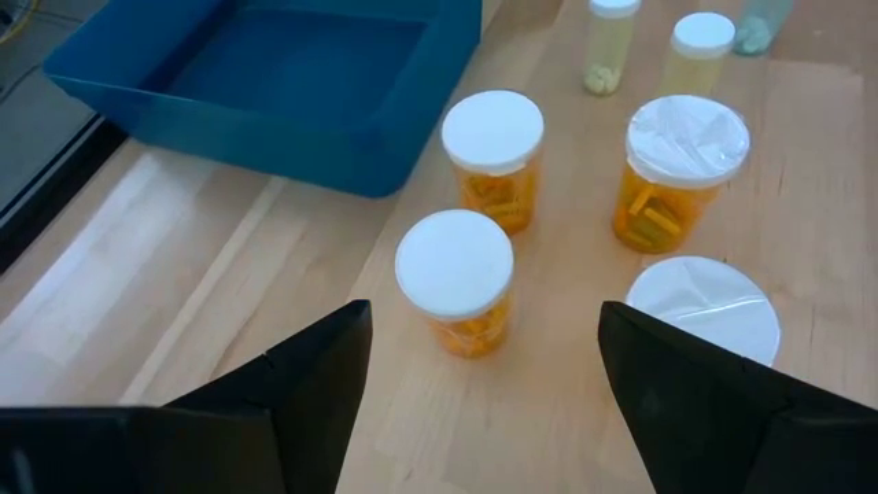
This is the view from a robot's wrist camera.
Where should a highlight box go to cover the dark blue tray near (291, 88), left or right?
[A] right
[B] left
B
If the white cap near (693, 292) must end up exactly halfway across the photo, which way does it travel, left or right?
[A] right
[B] left
B
Would turning the camera left swing it away from or toward the small pale bottle near (611, 25)?
[A] away from
[B] toward
A
Suppose the lens is sharp at the distance of the white cap near (693, 292). Is the small pale bottle near (611, 25) blurry from being behind the focus or in front of the focus?
[A] behind the focus
[B] in front of the focus
A
To get the dark blue tray near (291, 88) centred in the shot as soon as possible, should the camera turn right or left?
[A] right
[B] left
B
If the white cap near (693, 292) were picked up and set down right beside the small pale bottle near (611, 25), would it have moved mostly toward the camera or away from the camera?
[A] away from the camera
[B] toward the camera
A
